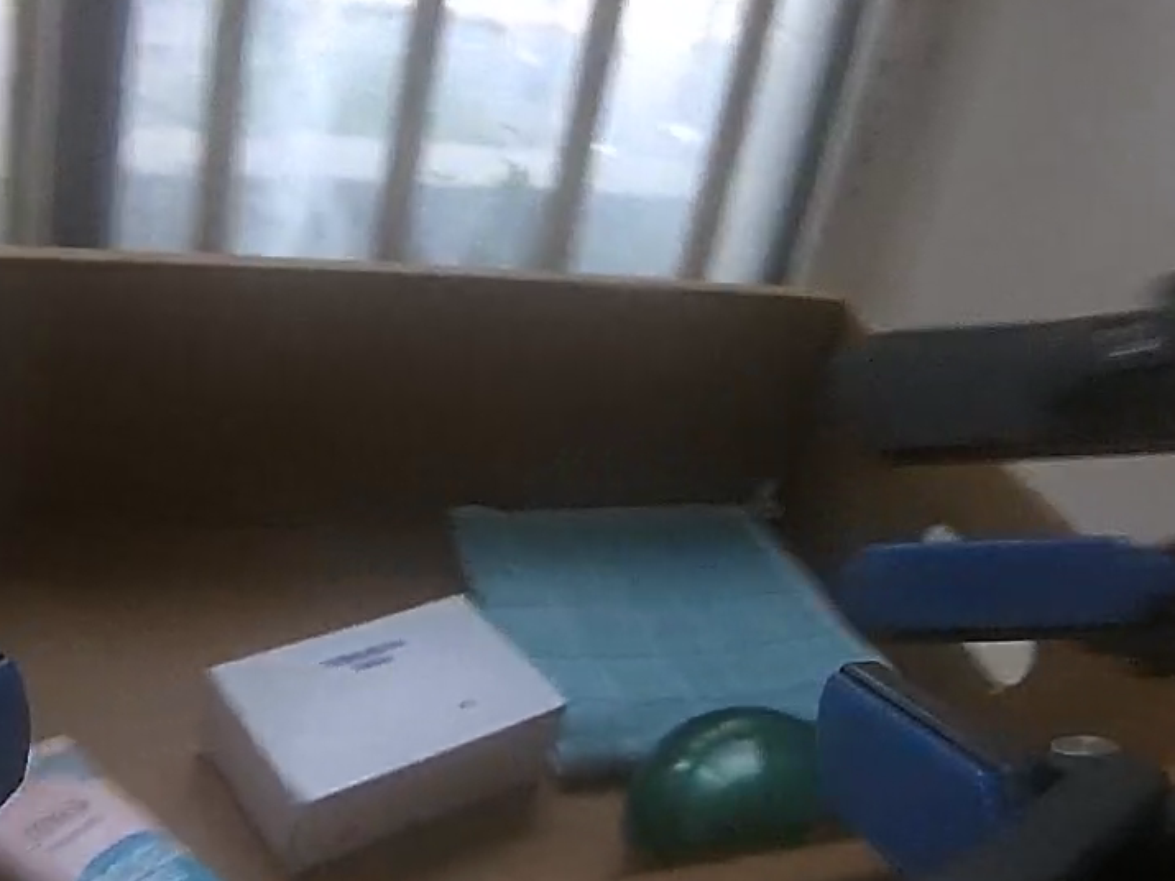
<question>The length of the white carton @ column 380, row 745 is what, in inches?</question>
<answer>4.0 inches end to end.</answer>
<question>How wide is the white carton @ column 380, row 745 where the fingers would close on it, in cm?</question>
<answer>About 6.6 centimetres.</answer>
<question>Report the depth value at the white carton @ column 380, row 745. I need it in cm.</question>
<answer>That's 34.1 centimetres.</answer>
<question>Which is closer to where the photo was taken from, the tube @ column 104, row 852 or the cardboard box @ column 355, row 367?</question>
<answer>That's the tube.</answer>
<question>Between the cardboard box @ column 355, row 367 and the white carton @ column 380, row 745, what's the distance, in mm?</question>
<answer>The distance is about 156 millimetres.</answer>
